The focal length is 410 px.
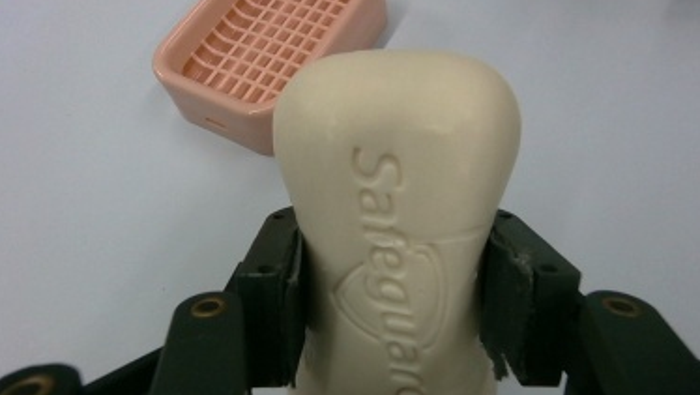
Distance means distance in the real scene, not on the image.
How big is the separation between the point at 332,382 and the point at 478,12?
23.3 centimetres

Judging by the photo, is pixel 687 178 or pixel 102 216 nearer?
pixel 687 178

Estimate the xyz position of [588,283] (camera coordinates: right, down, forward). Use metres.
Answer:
(0.102, 0.037, 0.169)

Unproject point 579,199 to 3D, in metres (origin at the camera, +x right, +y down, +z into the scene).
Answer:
(0.107, 0.001, 0.186)

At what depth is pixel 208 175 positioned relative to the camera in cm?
21.4

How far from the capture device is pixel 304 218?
0.086 meters

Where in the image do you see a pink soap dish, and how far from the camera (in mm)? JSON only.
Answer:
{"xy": [268, 53], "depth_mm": 224}

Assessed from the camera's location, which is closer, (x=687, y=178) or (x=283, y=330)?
(x=283, y=330)

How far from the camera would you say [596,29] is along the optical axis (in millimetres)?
230

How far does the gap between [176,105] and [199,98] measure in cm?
2.9

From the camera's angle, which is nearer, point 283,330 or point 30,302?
point 283,330

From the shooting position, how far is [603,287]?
16.8cm

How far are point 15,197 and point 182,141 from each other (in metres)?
0.094

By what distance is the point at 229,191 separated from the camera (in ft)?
0.683

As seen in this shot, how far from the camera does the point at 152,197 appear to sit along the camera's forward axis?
212 millimetres

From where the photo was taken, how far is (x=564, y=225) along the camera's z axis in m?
0.181

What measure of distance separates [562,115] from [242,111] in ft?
0.524

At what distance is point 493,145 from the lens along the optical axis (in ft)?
0.241
